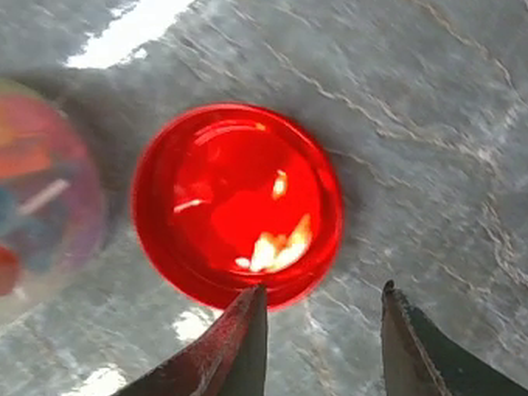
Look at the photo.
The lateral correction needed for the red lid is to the left.
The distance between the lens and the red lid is 192 mm.
